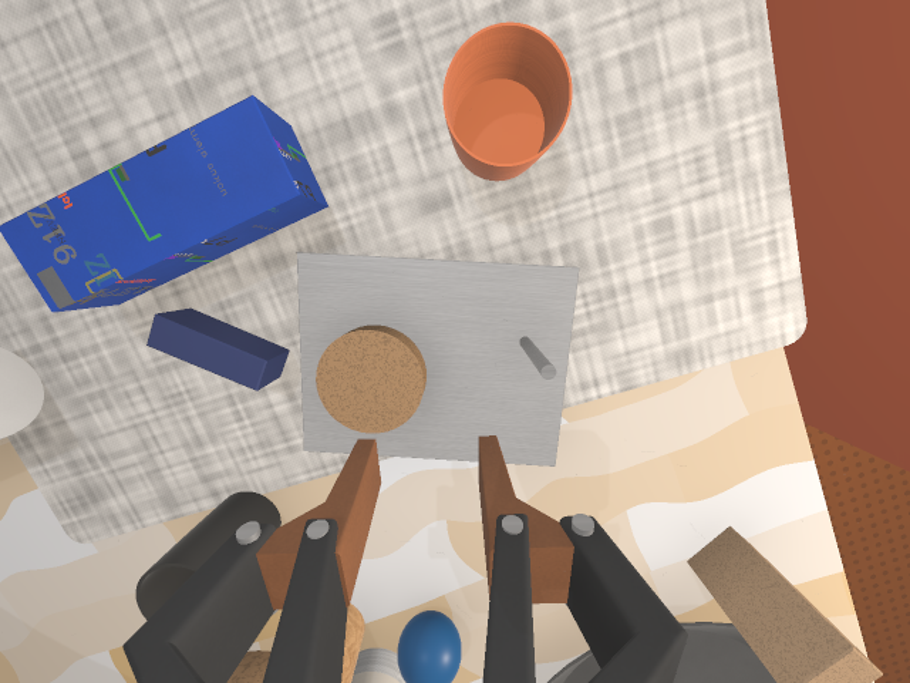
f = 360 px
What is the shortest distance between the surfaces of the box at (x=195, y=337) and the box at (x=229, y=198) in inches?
0.7 inches.
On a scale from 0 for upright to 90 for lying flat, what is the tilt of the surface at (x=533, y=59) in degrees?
3°.
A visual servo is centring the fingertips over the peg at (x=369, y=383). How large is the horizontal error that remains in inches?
1.4 inches.
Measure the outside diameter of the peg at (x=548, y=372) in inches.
0.2 inches.
